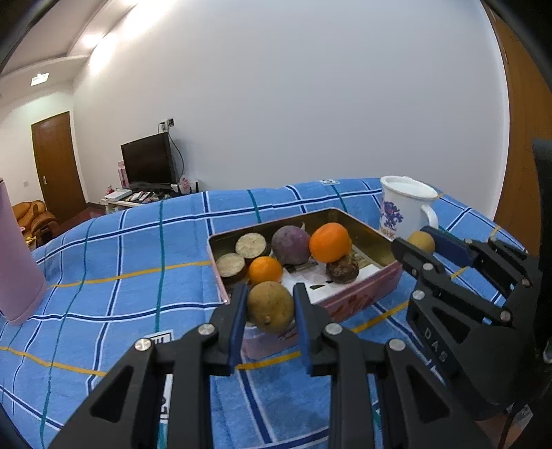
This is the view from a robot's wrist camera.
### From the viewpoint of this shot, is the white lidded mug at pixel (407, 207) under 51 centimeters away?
Yes

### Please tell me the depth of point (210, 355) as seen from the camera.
6.7 centimeters

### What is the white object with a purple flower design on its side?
A mug

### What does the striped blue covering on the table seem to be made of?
Fabric

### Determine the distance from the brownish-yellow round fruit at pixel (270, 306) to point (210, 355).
4.3 centimeters

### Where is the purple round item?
It is in the open box, next to an orange fruit.

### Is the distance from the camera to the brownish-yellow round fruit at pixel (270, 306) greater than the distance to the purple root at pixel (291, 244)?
No

